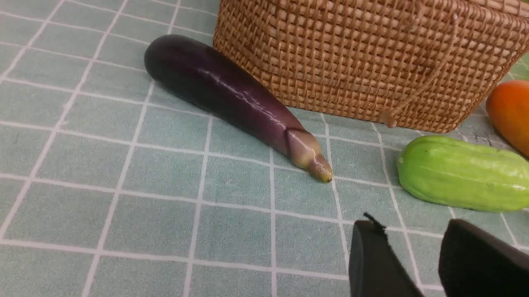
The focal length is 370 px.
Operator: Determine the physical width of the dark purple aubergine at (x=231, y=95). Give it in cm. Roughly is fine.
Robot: 4
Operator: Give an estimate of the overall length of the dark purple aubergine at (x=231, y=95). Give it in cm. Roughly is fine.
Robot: 15
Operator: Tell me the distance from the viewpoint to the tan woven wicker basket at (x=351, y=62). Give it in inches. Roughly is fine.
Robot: 11
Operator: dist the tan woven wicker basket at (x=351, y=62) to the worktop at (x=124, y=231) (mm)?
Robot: 199
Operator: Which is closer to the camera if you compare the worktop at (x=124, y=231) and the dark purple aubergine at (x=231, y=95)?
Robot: worktop
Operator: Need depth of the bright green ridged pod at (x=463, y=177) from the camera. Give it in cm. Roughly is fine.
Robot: 27
